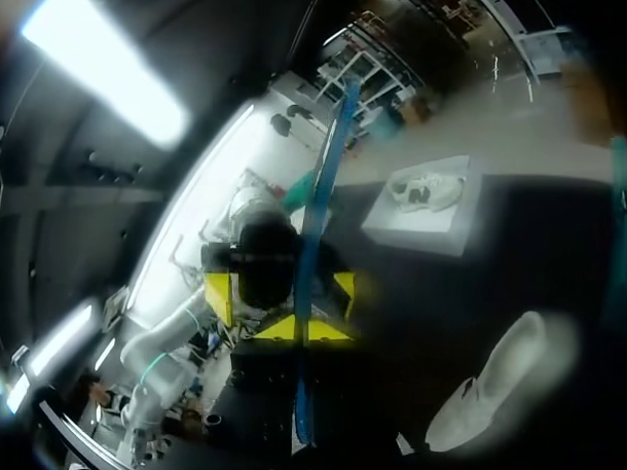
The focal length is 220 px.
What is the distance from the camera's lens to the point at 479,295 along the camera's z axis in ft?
1.195

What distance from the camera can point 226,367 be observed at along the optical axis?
10.629 ft

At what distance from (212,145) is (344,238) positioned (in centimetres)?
404.8

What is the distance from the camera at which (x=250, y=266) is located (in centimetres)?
22.8

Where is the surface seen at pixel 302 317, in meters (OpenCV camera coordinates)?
(-0.005, 0.041, 0.103)

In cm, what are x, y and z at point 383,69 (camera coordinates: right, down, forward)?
(107.7, -246.1, 241.6)

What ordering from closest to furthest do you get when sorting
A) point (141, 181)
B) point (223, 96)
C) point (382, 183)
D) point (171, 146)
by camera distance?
point (382, 183) → point (141, 181) → point (171, 146) → point (223, 96)

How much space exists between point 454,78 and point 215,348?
526.2 cm

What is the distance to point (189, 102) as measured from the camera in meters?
3.088

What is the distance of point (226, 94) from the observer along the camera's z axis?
3737mm

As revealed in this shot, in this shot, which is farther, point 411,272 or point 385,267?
point 385,267

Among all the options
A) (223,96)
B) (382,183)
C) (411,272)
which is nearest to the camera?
(411,272)

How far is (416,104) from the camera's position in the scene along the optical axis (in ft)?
8.297

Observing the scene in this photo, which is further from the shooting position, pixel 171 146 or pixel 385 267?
pixel 171 146

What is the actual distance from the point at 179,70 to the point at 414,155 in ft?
12.701

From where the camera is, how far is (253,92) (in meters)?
3.963

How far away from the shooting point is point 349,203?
124.9cm

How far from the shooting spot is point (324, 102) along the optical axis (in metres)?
4.451

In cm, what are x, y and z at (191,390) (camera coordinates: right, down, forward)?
(-281.9, 365.7, 352.1)

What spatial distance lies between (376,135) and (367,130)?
0.193m

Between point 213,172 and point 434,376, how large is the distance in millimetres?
4569

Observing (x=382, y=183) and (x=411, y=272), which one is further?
(x=382, y=183)

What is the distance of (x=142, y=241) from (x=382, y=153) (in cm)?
510.0
